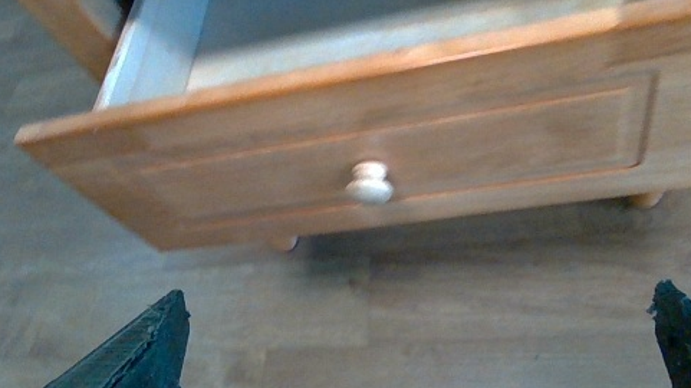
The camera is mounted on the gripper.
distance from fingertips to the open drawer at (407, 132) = 20.7 centimeters
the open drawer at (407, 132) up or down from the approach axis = down
